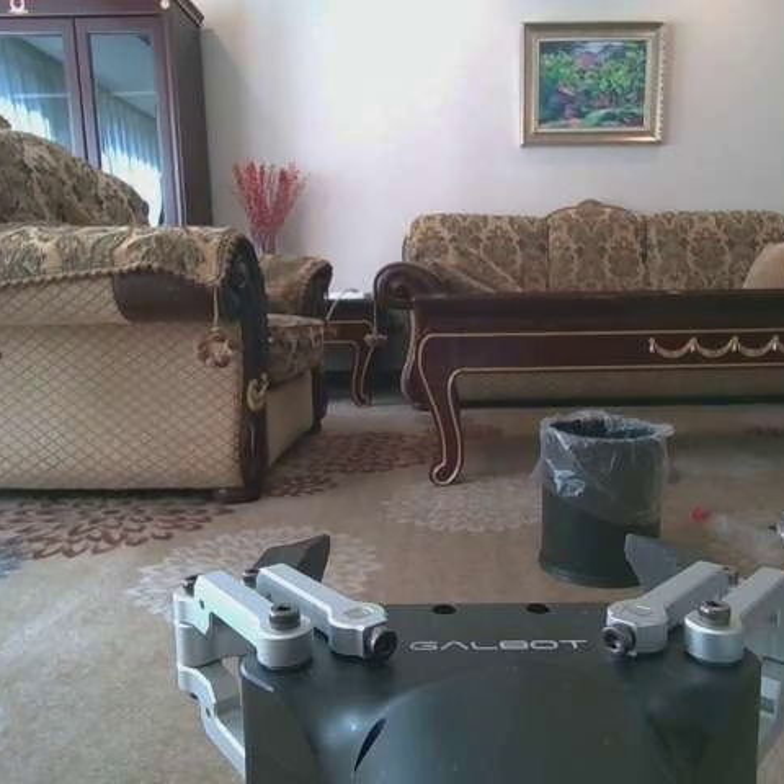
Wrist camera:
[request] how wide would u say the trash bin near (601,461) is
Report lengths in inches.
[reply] 8.2in
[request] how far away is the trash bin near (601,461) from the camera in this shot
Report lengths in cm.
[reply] 107.4cm
